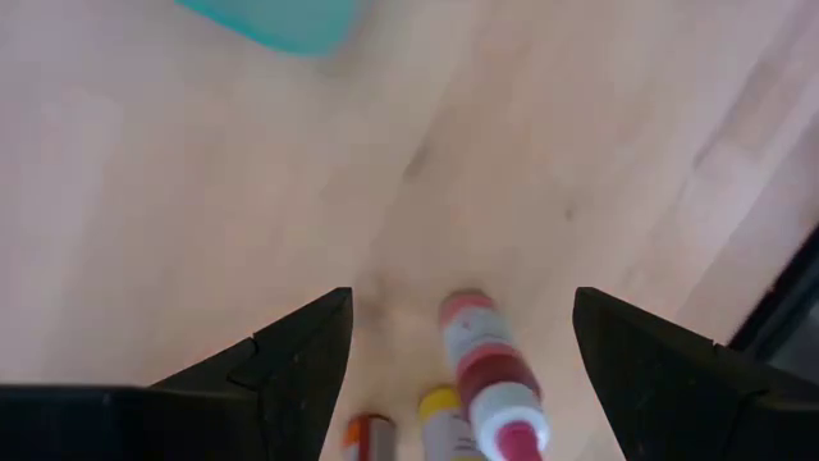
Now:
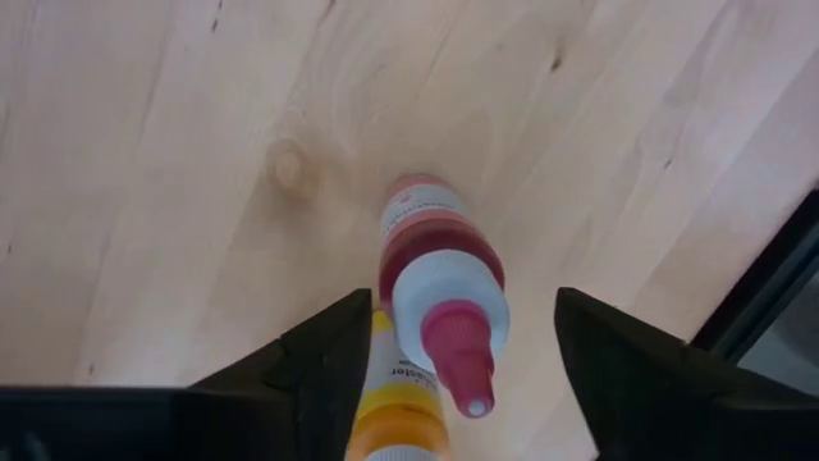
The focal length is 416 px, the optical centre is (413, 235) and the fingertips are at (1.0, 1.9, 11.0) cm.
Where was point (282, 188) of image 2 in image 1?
[364, 303]
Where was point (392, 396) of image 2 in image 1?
out of view
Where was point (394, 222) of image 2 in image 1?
[462, 347]
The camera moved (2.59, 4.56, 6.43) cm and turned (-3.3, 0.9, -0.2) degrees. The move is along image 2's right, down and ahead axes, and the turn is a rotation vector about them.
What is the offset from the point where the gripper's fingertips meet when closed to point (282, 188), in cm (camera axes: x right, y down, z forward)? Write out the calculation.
Match in image 1: (364, 303)
Lens distortion: small
Corrected for the turn = (364, 303) rotated by (3.3, -0.9, 0.2) degrees = (358, 279)
Shift in y = 279 − 188 = 91 px
Pixels from centre = 279 − 235 = 44 px
Depth = (focal length × move down − pixels from centre × move ahead) ÷ shift = (416 × 4.56 − 44 × 6.43) ÷ 91 = (1896.96 − 282.92) ÷ 91 = 1614.04 ÷ 91 = 17.7 cm
Right of the camera = (x − centre x) × depth ÷ focal length = (282 − 413) × 17.7 ÷ 416 = -5.6 cm
Down from the camera = (y − centre y) × depth ÷ focal length = (188 − 235) × 17.7 ÷ 416 = -2.0 cm
Offset = (right, down, depth) − fingertips = (-5.6, -2.0, 17.7) − (1.0, 1.9, 11.0) = (-6.6, -3.9, 6.7) cm
Between the fingers? no
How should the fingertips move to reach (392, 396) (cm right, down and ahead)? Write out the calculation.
Match in image 1: out of view, so can't triangulate
Estimated depth ≈ 14.4 cm
Right of the camera = (x − centre x) × depth ÷ focal length = (392 − 413) × 14.4 ÷ 416 = -0.7 cm
Down from the camera = (y − centre y) × depth ÷ focal length = (396 − 235) × 14.4 ÷ 416 = 5.6 cm
Offset = (right, down, depth) − fingertips = (-0.7, 5.6, 14.4) − (1.0, 1.9, 11.0) = (-1.7, 3.7, 3.4) cm
Between the fingers? no
